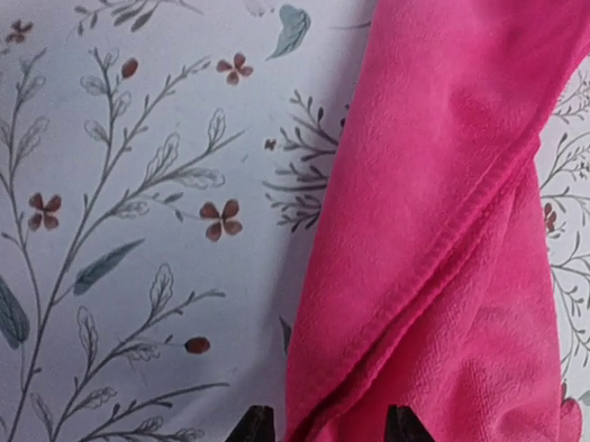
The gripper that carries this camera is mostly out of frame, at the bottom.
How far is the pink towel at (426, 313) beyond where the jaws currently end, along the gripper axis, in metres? 0.034
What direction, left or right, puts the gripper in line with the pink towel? right
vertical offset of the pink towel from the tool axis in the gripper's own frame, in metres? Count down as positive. -0.011
